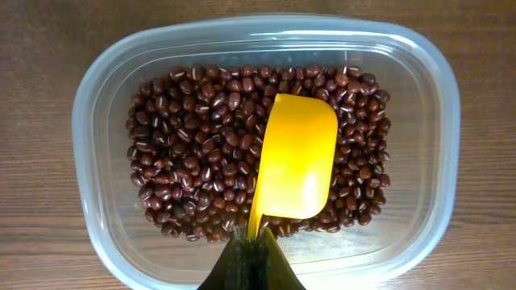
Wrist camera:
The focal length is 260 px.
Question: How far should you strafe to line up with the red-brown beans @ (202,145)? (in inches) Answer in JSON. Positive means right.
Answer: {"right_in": -1.0}

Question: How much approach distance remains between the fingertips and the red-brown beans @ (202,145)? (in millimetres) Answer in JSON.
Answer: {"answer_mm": 41}

